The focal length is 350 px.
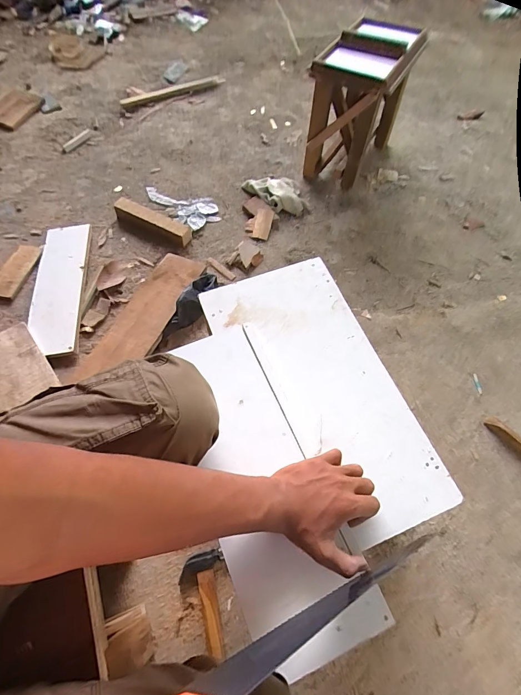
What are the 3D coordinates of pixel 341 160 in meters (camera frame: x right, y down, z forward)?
(0.254, -0.587, 1.099)

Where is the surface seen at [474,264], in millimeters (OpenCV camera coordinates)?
(610, -237, 998)

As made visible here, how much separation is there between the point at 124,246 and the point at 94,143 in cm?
51.8

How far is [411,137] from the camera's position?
1303 millimetres

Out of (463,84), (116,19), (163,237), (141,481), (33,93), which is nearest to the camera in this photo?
(141,481)

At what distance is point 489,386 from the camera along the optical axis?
80.6 centimetres

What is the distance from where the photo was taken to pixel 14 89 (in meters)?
1.331

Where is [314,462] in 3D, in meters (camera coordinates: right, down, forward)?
(0.066, 0.140, 0.425)

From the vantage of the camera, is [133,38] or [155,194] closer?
[155,194]

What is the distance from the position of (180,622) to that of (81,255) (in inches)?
33.38

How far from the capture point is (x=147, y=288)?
36.24 inches

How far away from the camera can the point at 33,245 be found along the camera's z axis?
0.961 meters

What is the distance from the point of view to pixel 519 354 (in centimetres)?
84.8

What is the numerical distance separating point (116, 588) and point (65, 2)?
2356mm

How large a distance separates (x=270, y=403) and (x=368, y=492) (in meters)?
0.165

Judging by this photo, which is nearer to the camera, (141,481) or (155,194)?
(141,481)

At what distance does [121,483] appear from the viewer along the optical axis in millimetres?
222

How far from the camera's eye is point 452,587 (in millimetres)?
618

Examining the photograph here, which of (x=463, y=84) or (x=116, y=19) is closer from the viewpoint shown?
(x=463, y=84)

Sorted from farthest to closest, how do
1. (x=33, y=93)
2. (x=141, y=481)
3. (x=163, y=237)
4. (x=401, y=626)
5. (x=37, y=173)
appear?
(x=33, y=93) > (x=37, y=173) > (x=163, y=237) > (x=401, y=626) > (x=141, y=481)

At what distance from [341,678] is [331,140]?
133.8 cm

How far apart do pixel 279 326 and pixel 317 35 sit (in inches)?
73.39

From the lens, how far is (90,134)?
120.9cm
